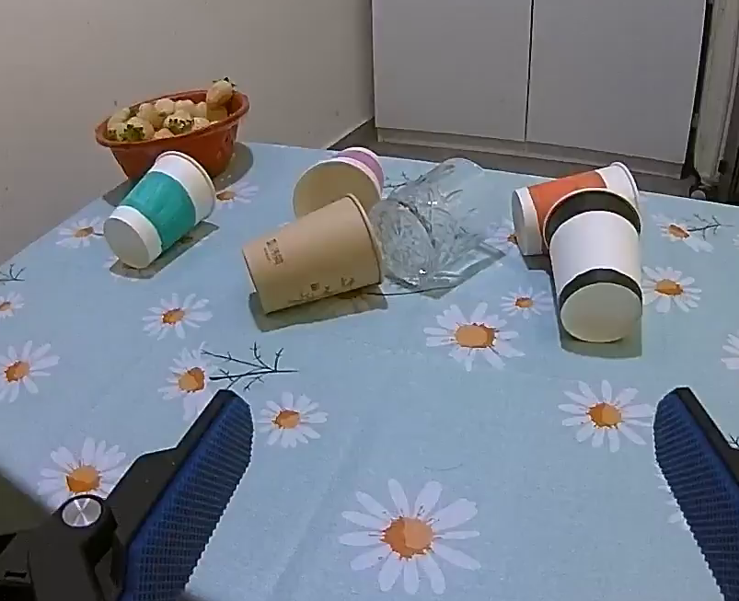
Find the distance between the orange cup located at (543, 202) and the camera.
0.412 meters
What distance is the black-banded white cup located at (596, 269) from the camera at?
0.329 meters
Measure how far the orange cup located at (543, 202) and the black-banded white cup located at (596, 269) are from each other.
0.100 meters
